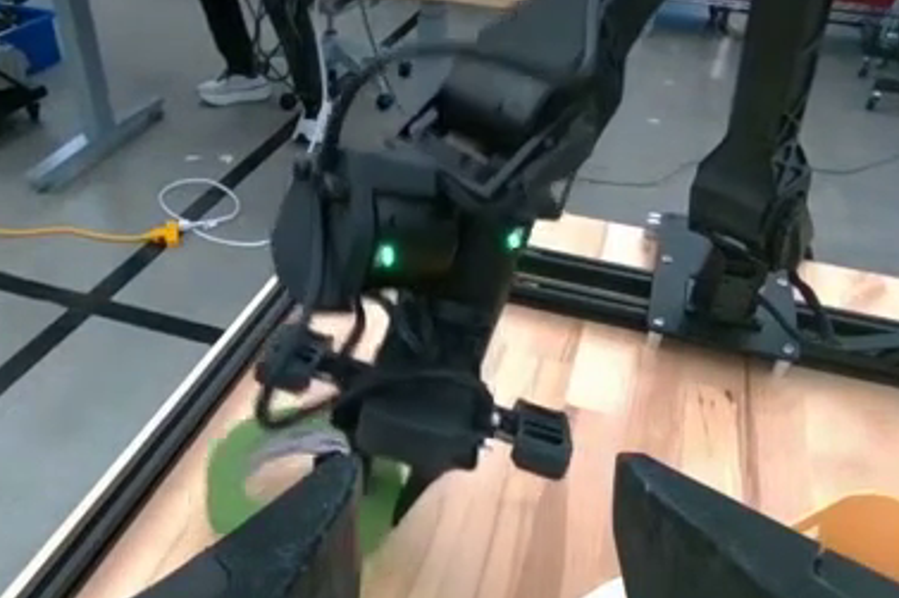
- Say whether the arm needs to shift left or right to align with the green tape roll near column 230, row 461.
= left
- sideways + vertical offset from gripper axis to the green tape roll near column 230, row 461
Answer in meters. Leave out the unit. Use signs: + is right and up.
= (-0.139, -0.181)
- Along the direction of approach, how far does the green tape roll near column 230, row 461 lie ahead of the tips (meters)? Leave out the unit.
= 0.359
